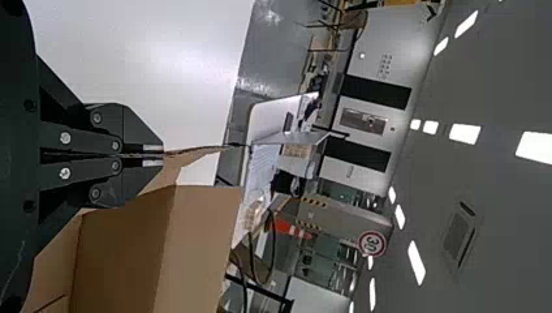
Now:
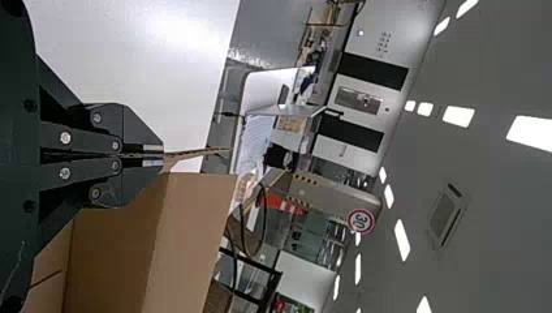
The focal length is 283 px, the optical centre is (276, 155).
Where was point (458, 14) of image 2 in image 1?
[457, 34]
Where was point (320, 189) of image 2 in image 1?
[329, 212]
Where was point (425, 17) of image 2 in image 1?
[424, 38]
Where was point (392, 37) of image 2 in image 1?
[393, 58]
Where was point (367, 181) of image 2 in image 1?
[377, 202]
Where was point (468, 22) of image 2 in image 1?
[468, 41]
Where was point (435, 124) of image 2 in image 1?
[442, 142]
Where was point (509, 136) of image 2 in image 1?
[518, 152]
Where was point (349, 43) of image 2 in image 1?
[351, 66]
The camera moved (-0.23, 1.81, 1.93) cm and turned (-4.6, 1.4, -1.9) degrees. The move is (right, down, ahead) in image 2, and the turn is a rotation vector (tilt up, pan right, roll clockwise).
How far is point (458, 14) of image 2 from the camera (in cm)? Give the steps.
Same point in image 1: (457, 34)
Lens distortion: small
Without the rotation = (457, 34) rotated by (4.6, -1.4, 1.9) degrees = (458, 14)
Shift in x = 458 - 458 = 0 px, too small to triangulate
Depth by eye ≈ 671.7 cm
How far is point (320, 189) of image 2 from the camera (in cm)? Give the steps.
Same point in image 1: (329, 212)
Lens distortion: small
Without the rotation = (329, 212) rotated by (4.6, -1.4, 1.9) degrees = (320, 190)
Shift in y = 190 - 189 = 1 px, too small to triangulate
Depth by eye ≈ 812.6 cm
